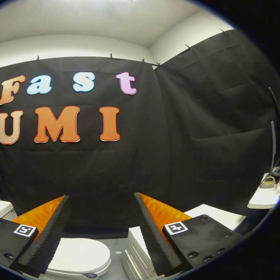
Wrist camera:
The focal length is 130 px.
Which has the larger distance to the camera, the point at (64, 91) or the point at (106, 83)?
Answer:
The point at (106, 83).
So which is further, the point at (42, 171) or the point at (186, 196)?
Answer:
The point at (186, 196).
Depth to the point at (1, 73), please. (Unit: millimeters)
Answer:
Around 684 millimeters.
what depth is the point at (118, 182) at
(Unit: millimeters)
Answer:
Around 1106 millimeters.
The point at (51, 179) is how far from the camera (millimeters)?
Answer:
Around 891 millimeters.
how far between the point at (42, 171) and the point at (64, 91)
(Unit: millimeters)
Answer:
Around 856 millimeters.
